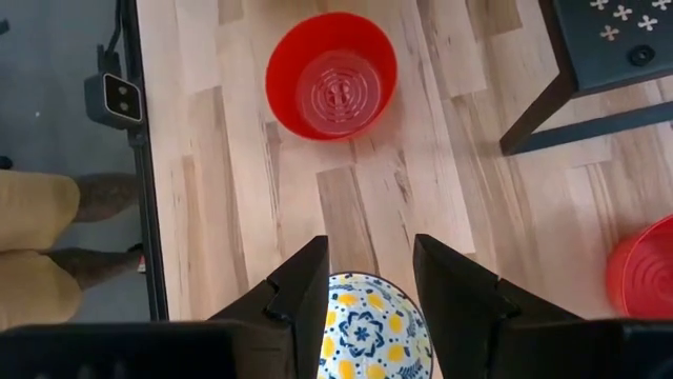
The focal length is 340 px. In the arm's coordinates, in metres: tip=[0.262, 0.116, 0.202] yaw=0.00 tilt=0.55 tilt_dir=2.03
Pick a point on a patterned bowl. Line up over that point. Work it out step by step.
Patterned bowl: at (376, 347)
Going straight down, the gripper lands at: (416, 241)
Gap right in the picture ≈ -0.035 m
Gap up in the picture ≈ -0.093 m
Picture right, in the arm's axes = (cos(yaw), sin(yaw)) = (cos(0.00), sin(0.00)) = (1.000, 0.000)
Picture up, in the arm's axes = (-sin(yaw), cos(yaw)) = (0.000, 1.000)
Move = gap right * picture right + gap up * picture up = -0.035 * (1.000, 0.000) + (-0.093) * (0.000, 1.000) = (-0.035, -0.093) m
Target = tip + move = (0.262, 0.116) + (-0.035, -0.093) = (0.227, 0.023) m
Length of the move = sqrt((-0.035)^2 + (-0.093)^2) = 0.099 m
Lined up before the move (within 0.02 m)? 0.099 >= 0.02, so no
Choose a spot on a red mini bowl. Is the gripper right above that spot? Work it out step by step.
Red mini bowl: at (332, 63)
Going straight down, the gripper lands at: (416, 241)
Gap right in the picture ≈ -0.078 m
Gap up in the picture ≈ 0.180 m
Picture right, in the arm's axes = (cos(yaw), sin(yaw)) = (cos(0.00), sin(0.00)) = (1.000, 0.000)
Picture up, in the arm's axes = (-sin(yaw), cos(yaw)) = (0.000, 1.000)
Move = gap right * picture right + gap up * picture up = -0.078 * (1.000, 0.000) + 0.180 * (0.000, 1.000) = (-0.078, 0.180) m
Target = tip + move = (0.262, 0.116) + (-0.078, 0.180) = (0.184, 0.296) m
Length of the move = sqrt((-0.078)^2 + 0.180^2) = 0.196 m
Lined up (within 0.02 m)? 0.196 >= 0.02, so no
